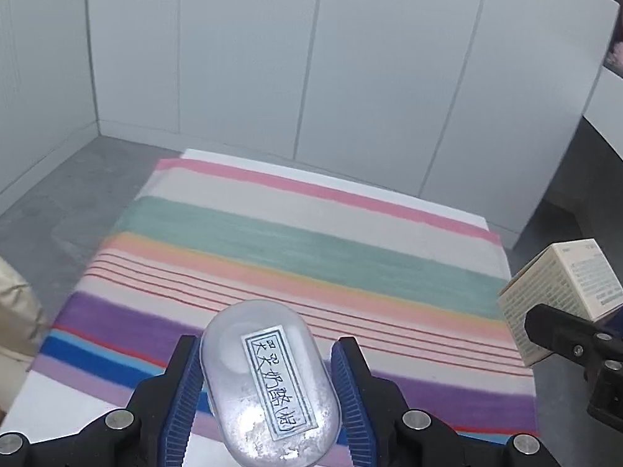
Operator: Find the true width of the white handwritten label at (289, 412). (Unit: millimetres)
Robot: 13
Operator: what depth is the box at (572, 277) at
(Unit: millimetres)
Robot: 132
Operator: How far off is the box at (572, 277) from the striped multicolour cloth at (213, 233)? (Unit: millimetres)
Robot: 429
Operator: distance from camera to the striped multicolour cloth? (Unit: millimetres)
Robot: 506
